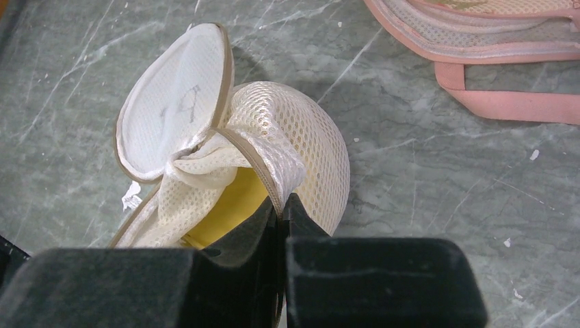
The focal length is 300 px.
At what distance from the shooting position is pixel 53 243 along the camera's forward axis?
0.345 meters

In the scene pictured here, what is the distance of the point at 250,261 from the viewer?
0.064 meters

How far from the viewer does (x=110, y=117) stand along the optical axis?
0.340 meters

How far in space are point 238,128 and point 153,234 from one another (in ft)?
0.402

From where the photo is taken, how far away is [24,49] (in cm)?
39.8

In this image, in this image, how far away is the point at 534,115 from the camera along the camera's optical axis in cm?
21.2

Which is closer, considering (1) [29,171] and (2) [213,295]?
(2) [213,295]

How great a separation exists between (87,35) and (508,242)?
1.612 feet

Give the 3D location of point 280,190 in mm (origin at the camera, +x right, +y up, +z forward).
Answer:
(-6, -12, 126)

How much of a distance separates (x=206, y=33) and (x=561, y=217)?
0.309 metres

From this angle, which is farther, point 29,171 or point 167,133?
point 29,171

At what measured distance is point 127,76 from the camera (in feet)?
1.112

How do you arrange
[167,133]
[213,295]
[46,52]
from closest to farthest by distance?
1. [213,295]
2. [167,133]
3. [46,52]

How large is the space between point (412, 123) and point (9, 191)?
1.601 feet

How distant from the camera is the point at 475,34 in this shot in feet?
0.668

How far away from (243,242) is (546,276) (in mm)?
232

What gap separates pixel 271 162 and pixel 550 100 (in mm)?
212

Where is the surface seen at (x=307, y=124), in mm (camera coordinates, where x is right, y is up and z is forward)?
(7, 23, 180)

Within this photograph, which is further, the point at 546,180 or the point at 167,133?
the point at 167,133

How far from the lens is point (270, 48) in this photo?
288 millimetres

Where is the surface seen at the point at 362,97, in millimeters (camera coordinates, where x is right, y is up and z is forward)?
(58, 56, 256)

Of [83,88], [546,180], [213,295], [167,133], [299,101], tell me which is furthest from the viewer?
[83,88]

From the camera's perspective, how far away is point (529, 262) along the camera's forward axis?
208 mm
